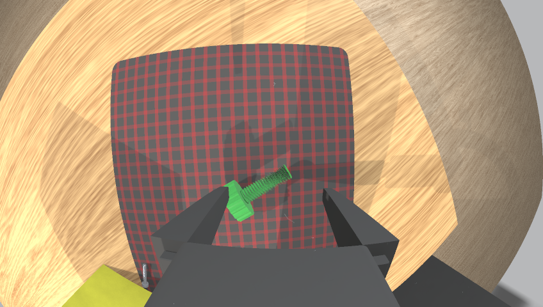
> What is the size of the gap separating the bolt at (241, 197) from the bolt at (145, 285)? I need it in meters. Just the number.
0.147
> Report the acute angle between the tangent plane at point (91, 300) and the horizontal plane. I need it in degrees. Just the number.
90
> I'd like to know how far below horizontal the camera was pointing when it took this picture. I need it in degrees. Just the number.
82
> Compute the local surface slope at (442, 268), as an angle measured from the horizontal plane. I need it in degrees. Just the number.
90
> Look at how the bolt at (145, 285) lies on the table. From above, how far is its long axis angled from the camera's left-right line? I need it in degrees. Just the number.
76
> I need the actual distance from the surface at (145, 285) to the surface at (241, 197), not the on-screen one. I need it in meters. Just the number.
0.193
